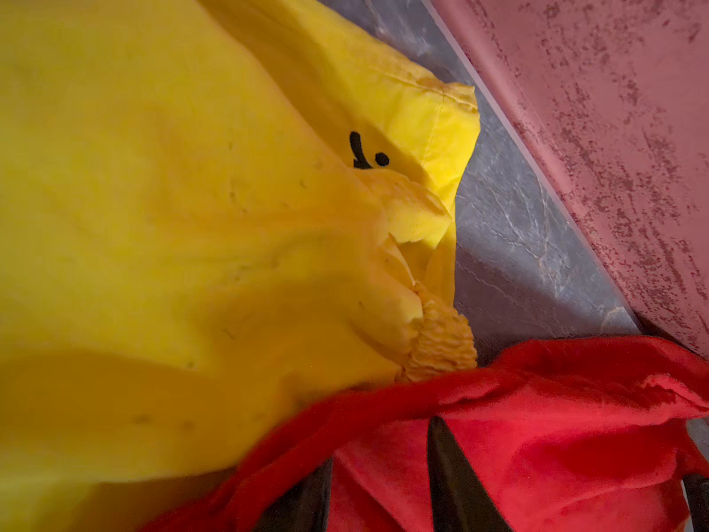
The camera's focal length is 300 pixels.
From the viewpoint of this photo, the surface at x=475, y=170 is 18 cm away.
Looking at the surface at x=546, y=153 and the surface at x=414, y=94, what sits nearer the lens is the surface at x=414, y=94.
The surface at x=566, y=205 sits 25 cm from the camera.
